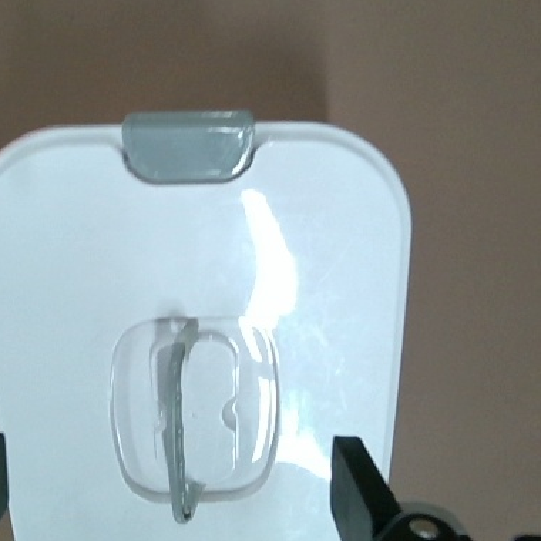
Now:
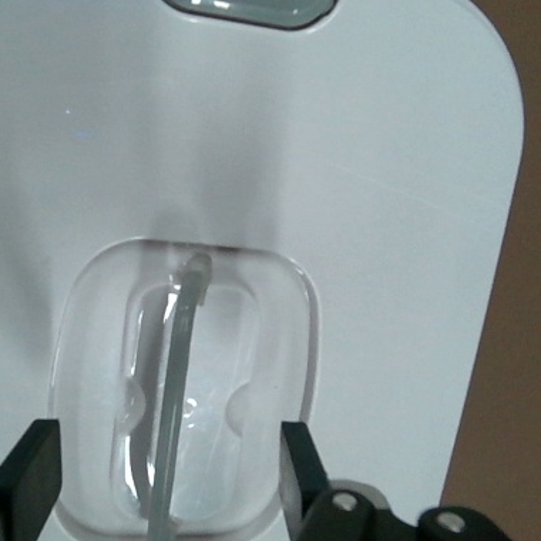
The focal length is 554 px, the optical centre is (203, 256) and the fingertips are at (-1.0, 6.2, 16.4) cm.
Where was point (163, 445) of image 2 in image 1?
[173, 441]
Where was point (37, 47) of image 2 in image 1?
[71, 218]
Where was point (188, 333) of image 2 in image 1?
[178, 378]
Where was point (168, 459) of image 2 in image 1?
[174, 450]
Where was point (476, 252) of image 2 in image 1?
[383, 302]
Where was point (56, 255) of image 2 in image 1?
[102, 333]
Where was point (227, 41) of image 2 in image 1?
[185, 196]
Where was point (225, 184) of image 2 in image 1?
[199, 279]
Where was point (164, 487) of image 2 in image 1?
[175, 468]
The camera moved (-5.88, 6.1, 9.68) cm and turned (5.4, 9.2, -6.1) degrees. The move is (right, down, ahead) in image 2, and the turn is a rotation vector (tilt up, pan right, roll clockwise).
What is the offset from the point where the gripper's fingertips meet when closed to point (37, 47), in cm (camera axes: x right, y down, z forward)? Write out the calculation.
Match in image 1: (71, 218)
Lens distortion: small
Without the rotation = (71, 218) rotated by (-5.4, -9.2, 6.1) degrees = (-25, 250)
Shift in y = 250 - 47 = 203 px
Pixels from centre = 250 - 256 = -6 px
Depth = (focal length * move down - pixels from centre * move ahead) / shift = (554 * 6.1 - (-6) * 9.68) / 203 = (3379.4 - (-58.08)) / 203 = 3437.48 / 203 = 16.9 cm
Right of the camera = (x - centre x) * depth / focal length = (37 - 203) * 16.9 / 554 = -5.1 cm
Down from the camera = (y - centre y) * depth / focal length = (47 - 256) * 16.9 / 554 = -6.4 cm
Offset = (right, down, depth) - fingertips = (-5.1, -6.4, 16.9) - (-1.0, 6.2, 16.4) = (-4.1, -12.6, 0.5) cm
Between the fingers? no
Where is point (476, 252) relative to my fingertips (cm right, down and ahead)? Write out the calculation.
Match in image 1: (383, 302)
Lens distortion: small
Without the rotation = (383, 302) rotated by (-5.4, -9.2, 6.1) degrees = (282, 366)
Shift in x = 282 - 476 = -194 px
Pixels from centre = 282 - 203 = 79 px
Depth = (focal length * move right - pixels from centre * move ahead) / shift = (554 * (-5.88) - 79 * 9.68) / (-194) = (-3257.52 - 764.72) / (-194) = -4022.24 / (-194) = 20.7 cm
Right of the camera = (x - centre x) * depth / focal length = (476 - 203) * 20.7 / 554 = 10.2 cm
Down from the camera = (y - centre y) * depth / focal length = (252 - 256) * 20.7 / 554 = -0.1 cm
Offset = (right, down, depth) - fingertips = (10.2, -0.1, 20.7) - (-1.0, 6.2, 16.4) = (11.2, -6.3, 4.3) cm
Between the fingers? no
